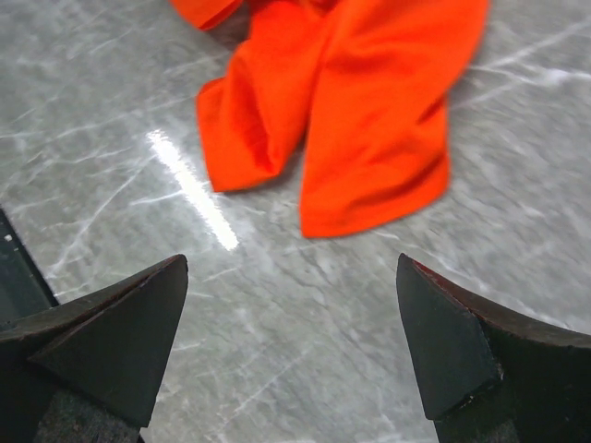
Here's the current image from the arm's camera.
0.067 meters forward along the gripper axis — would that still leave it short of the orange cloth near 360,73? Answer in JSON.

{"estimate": true}

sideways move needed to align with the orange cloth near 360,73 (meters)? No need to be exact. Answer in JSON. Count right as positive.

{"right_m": 0.05}

